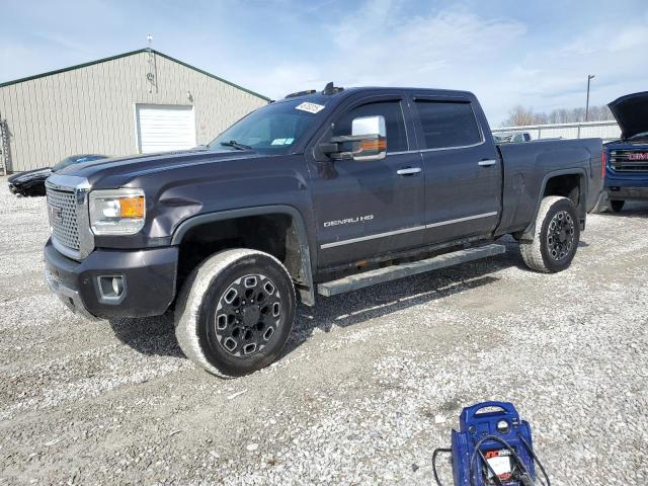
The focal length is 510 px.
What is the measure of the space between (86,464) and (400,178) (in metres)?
2.92

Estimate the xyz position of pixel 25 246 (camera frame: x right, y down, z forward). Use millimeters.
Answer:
(-4795, 57, 8180)

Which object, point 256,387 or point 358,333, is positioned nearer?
point 256,387

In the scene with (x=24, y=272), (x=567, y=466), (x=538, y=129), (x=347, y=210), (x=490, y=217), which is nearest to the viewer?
(x=567, y=466)

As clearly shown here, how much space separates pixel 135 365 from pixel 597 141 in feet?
18.6

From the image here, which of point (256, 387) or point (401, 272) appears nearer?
point (256, 387)

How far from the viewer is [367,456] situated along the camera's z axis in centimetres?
254

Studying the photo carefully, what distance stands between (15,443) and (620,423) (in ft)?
10.7

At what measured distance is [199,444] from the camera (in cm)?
269

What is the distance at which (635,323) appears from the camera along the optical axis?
421 cm

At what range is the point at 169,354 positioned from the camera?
3.86m

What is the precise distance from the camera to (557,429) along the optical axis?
8.89ft

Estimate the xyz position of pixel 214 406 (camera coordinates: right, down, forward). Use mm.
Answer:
(-666, 992, 3086)

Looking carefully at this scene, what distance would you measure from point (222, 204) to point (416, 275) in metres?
3.19

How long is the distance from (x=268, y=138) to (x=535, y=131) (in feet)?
113

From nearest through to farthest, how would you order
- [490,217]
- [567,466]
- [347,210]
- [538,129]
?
[567,466], [347,210], [490,217], [538,129]

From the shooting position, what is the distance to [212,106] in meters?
30.8

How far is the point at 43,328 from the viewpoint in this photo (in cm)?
444

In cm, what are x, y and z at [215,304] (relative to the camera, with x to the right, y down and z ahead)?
(-69, 39, 322)

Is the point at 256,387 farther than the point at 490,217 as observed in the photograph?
No

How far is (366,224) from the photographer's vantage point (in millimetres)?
3984

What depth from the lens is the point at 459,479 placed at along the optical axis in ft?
7.22

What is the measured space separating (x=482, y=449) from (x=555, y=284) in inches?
150
